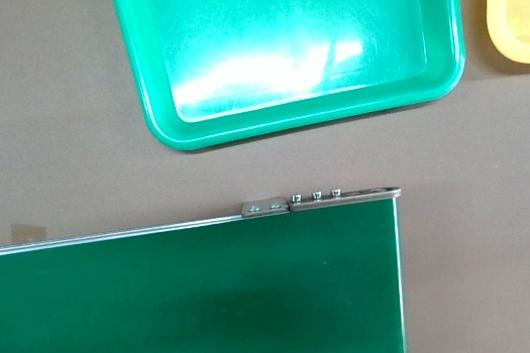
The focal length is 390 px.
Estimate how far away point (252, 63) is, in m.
0.317
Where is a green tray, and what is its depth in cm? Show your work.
Location: (232, 62)
Endpoints: (132, 68), (462, 68)
Span in the image = 462 - 132 = 330 px
True span ≈ 25.4 cm
Distance = focal length × true span / span in the image = 390 × 25.4 / 330 = 30.0 cm
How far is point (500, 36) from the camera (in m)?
0.296
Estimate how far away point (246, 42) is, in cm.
31.3
